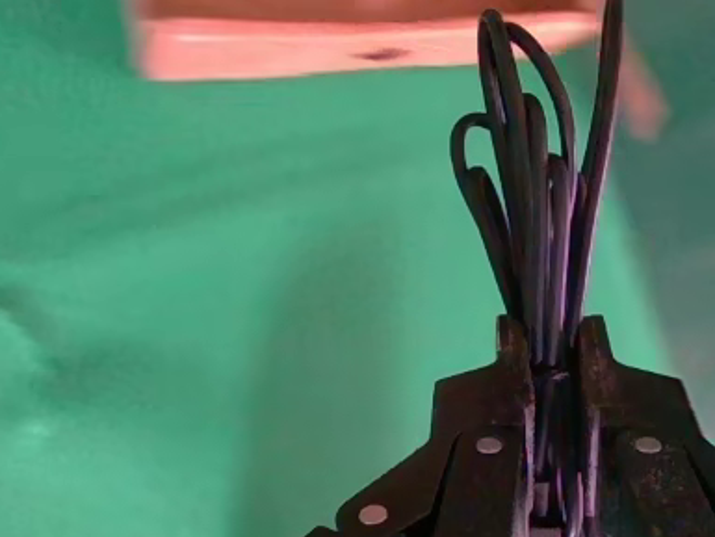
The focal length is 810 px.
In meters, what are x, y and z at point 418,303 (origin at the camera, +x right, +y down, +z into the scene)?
(0.027, 0.015, 0.349)

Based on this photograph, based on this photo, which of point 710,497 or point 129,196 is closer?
point 710,497

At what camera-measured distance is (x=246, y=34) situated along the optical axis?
11.63 inches

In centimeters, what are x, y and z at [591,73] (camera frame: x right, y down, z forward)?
(11.5, -9.6, 39.3)

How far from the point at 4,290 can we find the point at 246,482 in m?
0.11

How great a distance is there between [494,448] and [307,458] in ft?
0.73

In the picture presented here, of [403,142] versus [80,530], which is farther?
[403,142]

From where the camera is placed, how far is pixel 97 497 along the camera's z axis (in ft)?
0.99

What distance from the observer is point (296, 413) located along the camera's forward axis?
32.6cm

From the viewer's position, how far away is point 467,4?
1.223 ft

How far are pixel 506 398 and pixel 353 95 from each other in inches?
9.72

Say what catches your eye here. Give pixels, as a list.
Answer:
- mouse cable (543, 188)

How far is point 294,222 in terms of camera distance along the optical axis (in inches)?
13.23

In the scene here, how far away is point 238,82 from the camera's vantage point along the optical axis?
0.34 metres

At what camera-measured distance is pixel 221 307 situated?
12.72 inches

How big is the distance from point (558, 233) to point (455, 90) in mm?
231

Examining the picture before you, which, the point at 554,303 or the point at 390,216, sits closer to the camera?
the point at 554,303

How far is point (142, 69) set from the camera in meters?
0.33
